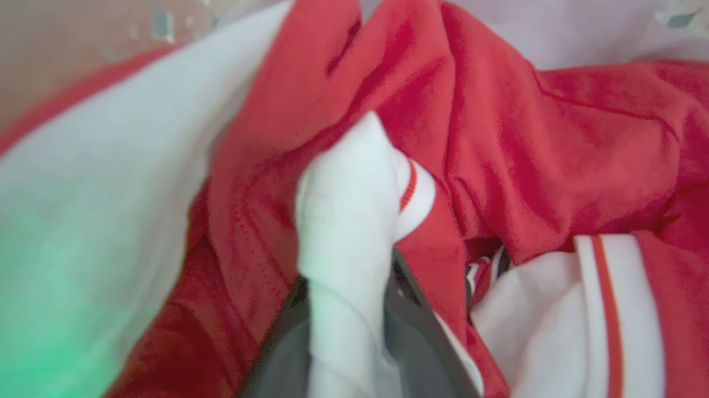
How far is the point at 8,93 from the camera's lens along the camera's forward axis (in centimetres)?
14.8

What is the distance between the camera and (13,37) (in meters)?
0.152

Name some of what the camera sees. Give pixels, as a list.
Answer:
- clothing [527,137]

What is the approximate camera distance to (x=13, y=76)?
0.150m

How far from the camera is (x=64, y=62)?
153mm

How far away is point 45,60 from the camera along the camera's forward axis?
0.501 ft
